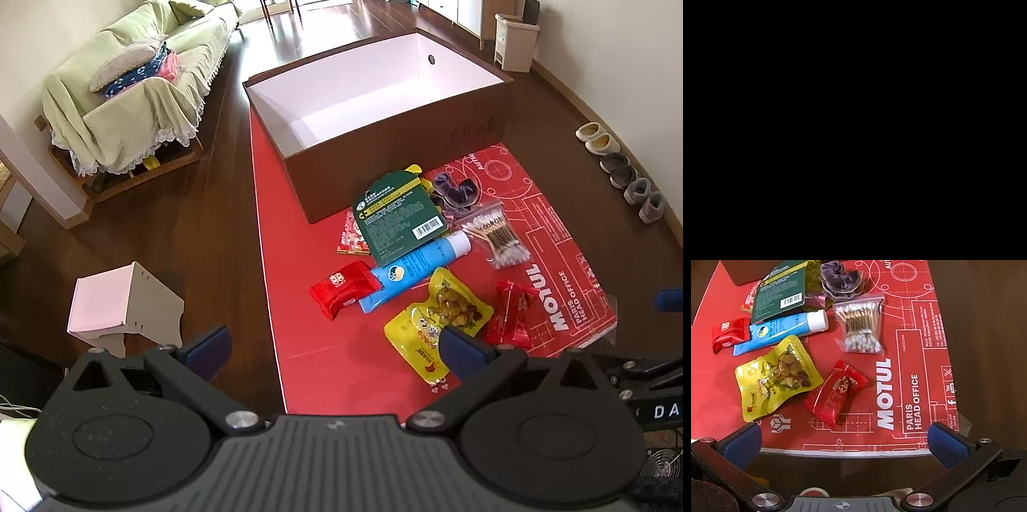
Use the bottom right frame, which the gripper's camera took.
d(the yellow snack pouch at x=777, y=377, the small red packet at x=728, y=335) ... 110 millimetres
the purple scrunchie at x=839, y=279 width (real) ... 60 millimetres
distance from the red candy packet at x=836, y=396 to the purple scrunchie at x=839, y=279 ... 164 millimetres
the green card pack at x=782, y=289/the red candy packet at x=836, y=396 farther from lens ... The green card pack
